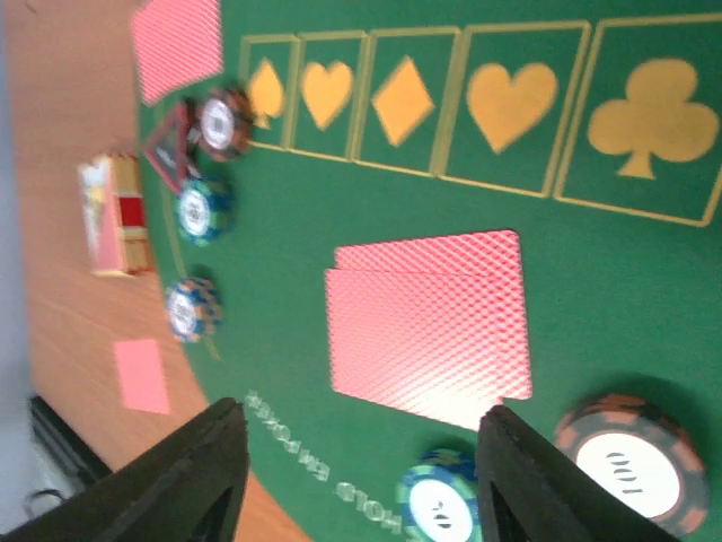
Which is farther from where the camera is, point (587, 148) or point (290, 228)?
point (290, 228)

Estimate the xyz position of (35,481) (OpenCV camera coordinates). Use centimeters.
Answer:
(-51.4, 33.3, 69.0)

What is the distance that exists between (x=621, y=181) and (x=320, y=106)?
0.136 meters

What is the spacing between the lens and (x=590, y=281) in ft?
0.476

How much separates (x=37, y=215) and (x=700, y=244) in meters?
0.626

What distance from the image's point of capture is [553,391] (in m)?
0.157

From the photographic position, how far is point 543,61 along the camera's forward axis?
5.77 inches

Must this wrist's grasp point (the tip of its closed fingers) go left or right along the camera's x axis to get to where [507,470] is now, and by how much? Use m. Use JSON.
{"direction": "right", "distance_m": 0.025}

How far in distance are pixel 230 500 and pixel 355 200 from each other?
144 mm

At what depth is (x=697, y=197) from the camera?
0.125 meters

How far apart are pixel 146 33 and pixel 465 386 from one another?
0.318 meters

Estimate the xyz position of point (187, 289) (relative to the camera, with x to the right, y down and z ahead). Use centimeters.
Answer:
(-11.0, 1.2, 28.0)

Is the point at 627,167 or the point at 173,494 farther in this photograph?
the point at 627,167

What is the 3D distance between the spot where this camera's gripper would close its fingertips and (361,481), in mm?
148

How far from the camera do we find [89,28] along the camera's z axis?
0.372 meters

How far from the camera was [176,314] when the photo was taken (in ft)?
0.957

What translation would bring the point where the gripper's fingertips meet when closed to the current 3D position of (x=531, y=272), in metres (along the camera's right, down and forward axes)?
(0.060, -0.033, 0.062)

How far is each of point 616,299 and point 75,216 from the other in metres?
0.484

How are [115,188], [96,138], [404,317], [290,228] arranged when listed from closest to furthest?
[404,317]
[290,228]
[115,188]
[96,138]

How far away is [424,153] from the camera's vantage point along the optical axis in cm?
17.9

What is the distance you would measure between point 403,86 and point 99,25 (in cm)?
31.7

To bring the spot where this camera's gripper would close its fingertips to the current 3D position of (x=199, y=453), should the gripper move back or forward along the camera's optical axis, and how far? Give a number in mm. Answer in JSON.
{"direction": "back", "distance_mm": 26}

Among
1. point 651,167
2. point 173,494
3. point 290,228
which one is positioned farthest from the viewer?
point 290,228

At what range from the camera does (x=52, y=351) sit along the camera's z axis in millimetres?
541

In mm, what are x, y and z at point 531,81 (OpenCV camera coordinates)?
(58, -64, 150)

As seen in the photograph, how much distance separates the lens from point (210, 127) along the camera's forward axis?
10.02 inches

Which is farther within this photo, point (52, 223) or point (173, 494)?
point (52, 223)
